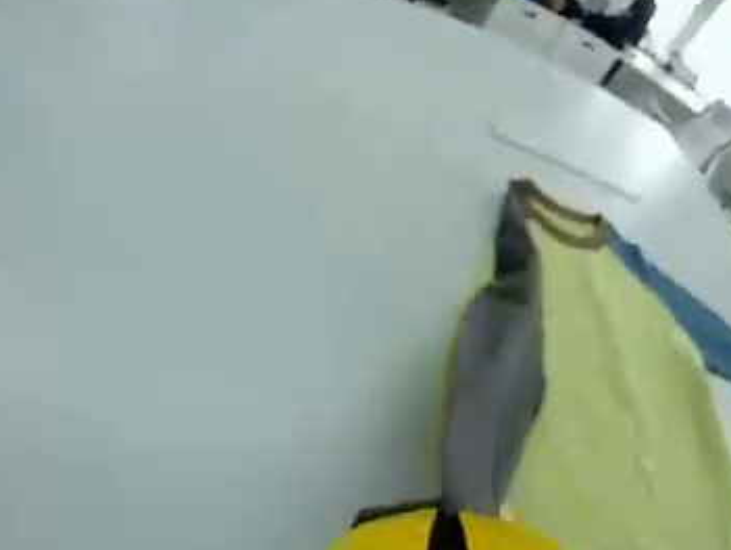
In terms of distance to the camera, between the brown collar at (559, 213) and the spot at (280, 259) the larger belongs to the brown collar at (559, 213).
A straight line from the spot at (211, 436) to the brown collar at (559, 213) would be 0.431 m long.
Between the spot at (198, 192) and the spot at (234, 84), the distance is 0.196 m.
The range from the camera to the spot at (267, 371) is 0.258 m.
